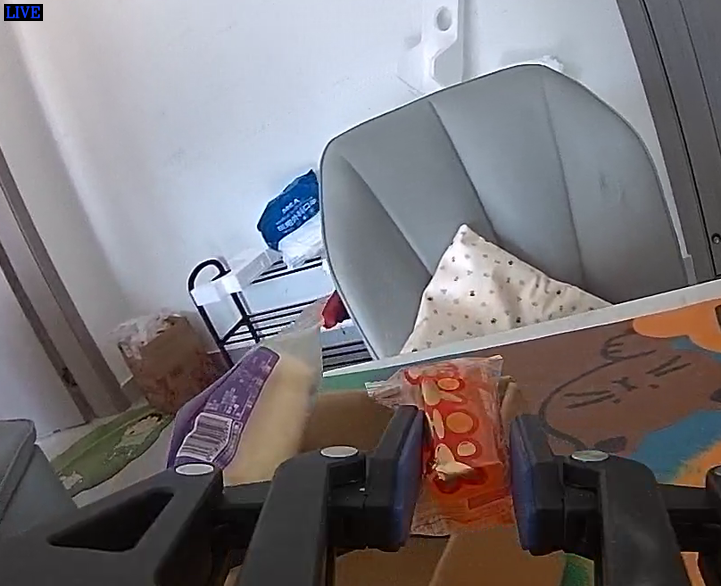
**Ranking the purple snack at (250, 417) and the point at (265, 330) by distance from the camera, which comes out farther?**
point at (265, 330)

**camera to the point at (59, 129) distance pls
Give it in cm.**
254

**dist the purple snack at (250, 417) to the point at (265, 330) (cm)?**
236

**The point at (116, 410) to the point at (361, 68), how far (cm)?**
191

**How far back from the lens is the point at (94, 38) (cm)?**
227

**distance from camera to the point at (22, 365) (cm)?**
290

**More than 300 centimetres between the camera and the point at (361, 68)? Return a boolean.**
false

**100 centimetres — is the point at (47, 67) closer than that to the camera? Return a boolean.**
false

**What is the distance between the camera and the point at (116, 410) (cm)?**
289

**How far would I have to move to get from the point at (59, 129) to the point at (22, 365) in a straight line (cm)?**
113

